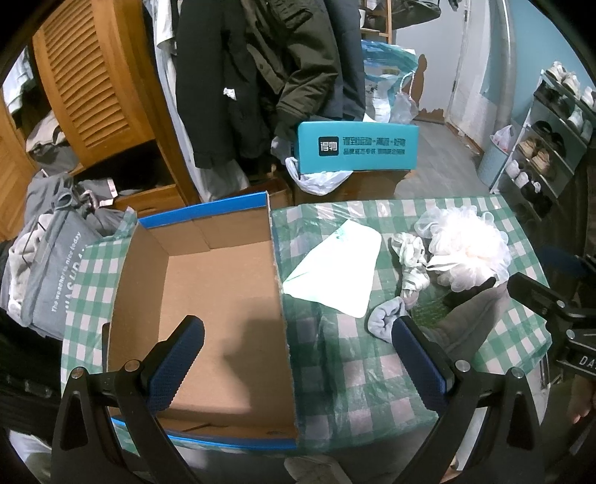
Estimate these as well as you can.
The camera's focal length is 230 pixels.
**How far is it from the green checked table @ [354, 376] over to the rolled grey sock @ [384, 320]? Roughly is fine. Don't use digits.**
nine centimetres

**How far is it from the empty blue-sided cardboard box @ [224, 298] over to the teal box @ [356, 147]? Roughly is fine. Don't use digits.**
forty-seven centimetres

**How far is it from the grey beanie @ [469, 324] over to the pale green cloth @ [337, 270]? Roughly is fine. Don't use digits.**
twenty-two centimetres

